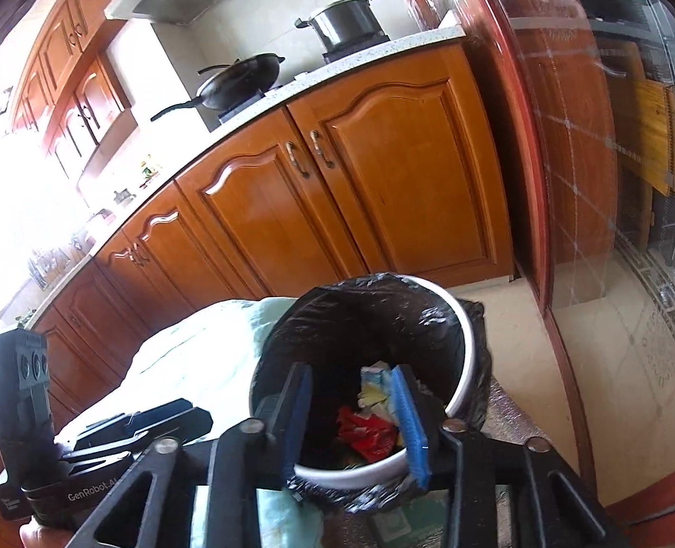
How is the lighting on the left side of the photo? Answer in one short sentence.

The left side is very bright and partly washed out.

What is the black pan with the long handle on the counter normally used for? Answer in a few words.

Cooking or frying food

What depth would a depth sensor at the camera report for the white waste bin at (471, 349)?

17.8 centimetres

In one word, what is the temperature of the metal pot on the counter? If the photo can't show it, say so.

Unknown

